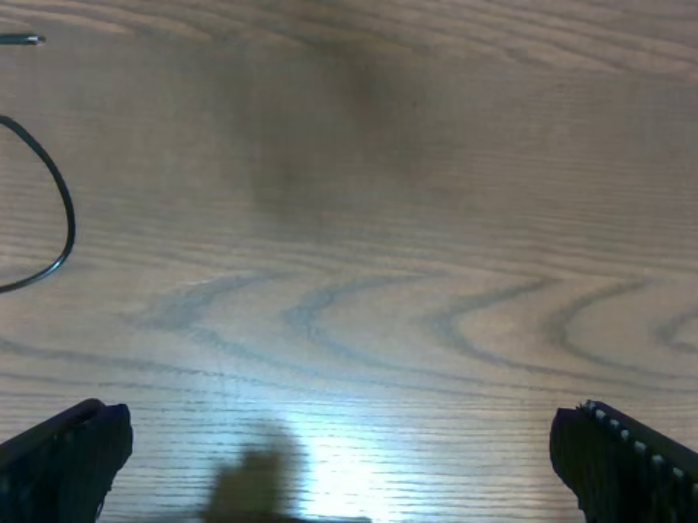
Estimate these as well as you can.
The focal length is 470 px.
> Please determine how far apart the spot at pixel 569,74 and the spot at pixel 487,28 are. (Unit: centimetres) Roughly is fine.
8
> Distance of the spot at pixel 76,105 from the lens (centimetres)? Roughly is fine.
35
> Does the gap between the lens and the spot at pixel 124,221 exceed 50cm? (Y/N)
N
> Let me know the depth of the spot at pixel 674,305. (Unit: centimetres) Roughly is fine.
39
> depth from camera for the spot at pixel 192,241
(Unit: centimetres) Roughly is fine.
36
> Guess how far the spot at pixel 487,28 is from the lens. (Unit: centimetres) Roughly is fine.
39
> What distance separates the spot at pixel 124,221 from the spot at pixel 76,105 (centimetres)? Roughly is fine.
10
